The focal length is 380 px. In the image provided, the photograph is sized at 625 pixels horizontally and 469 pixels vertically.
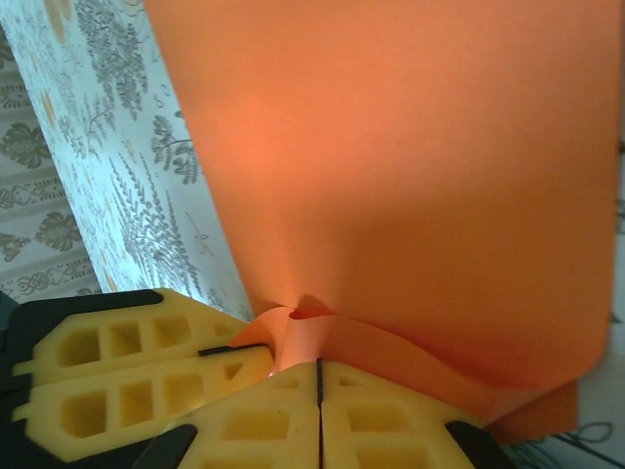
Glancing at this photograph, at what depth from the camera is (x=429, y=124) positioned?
5.5 cm

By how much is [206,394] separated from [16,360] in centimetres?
4.9

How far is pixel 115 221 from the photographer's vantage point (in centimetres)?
28.9

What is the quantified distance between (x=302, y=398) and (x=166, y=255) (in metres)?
0.152

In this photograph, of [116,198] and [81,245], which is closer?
[116,198]

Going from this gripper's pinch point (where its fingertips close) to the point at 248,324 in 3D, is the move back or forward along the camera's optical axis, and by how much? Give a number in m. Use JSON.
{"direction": "forward", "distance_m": 0.024}

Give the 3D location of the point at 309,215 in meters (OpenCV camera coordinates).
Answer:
(-0.001, -0.004, 0.086)

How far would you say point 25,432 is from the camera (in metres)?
0.086

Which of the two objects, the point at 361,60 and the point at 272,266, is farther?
the point at 272,266

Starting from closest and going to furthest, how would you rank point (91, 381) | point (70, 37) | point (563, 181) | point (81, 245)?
1. point (563, 181)
2. point (91, 381)
3. point (70, 37)
4. point (81, 245)

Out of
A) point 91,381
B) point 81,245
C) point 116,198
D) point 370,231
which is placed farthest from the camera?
point 81,245

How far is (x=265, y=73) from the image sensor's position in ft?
0.265

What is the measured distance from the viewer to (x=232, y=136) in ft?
0.331

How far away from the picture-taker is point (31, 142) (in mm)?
580

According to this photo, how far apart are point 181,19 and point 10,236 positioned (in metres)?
0.656

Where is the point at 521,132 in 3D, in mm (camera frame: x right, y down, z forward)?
(25, -12, 45)

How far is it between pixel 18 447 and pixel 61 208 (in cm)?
64.9

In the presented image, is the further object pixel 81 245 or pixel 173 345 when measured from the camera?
pixel 81 245

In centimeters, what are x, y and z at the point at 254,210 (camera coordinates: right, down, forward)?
(-1.7, -0.7, 10.5)

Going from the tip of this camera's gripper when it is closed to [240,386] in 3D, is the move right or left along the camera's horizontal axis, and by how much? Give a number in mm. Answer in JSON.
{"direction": "left", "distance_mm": 23}

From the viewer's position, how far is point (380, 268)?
7.4 cm

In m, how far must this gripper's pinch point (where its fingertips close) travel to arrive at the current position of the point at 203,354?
0.039

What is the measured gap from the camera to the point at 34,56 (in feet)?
1.118

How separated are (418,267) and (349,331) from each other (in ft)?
0.090

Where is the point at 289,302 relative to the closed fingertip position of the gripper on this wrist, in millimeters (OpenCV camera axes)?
(-8, -17, 14)

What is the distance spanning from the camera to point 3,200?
0.573m
